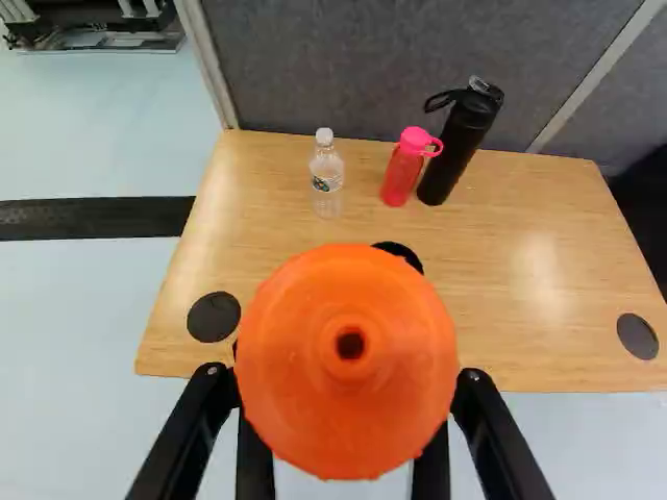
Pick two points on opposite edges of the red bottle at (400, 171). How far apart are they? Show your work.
Real size: about 16.7 cm
Edge pixels: (381, 198), (428, 132)
Size in pixels = sqrt((428 - 381)^2 + (198 - 132)^2) = 81 px
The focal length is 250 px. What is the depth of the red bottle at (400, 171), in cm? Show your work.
Distance from the camera = focal length * real size / size in pixels = 250 * 16.7 / 81 = 51.5 cm
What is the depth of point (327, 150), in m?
0.421
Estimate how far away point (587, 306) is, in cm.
50.7
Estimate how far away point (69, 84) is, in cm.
188.1
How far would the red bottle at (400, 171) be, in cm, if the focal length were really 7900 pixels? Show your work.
Distance from the camera = focal length * real size / size in pixels = 7900 * 16.7 / 81 = 1628.8 cm
